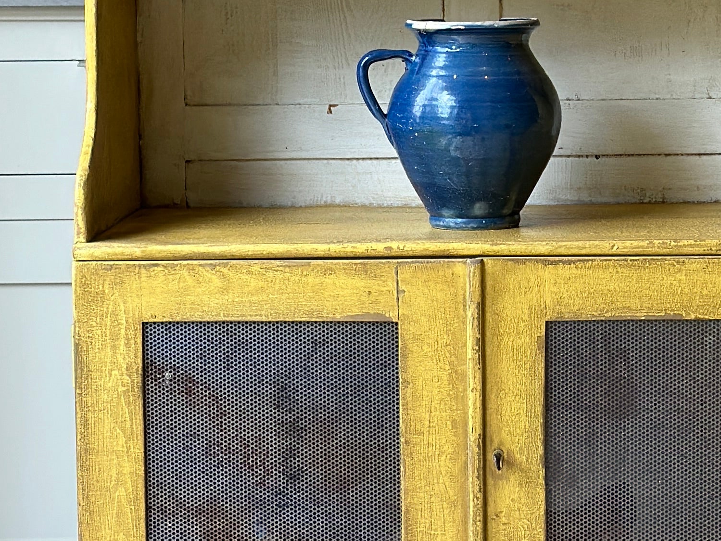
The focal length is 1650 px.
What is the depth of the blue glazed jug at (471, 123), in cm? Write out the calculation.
Edges: (458, 22), (458, 229)
Physical size ≈ 23.7 cm
Apparent size = 229 - 22 = 207 px
Depth = focal length × physical size / apparent size = 1650 × 23.7 / 207 = 188.9 cm
